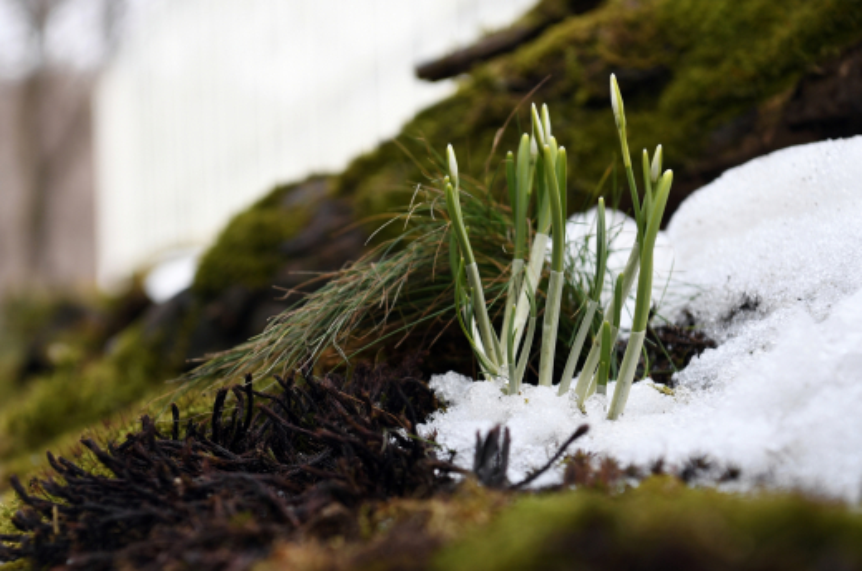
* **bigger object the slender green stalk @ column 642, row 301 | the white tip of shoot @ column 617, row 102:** the slender green stalk
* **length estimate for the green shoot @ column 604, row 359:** 0.028 m
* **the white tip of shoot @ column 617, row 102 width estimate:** 0.004 m
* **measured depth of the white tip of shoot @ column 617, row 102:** 0.256 m
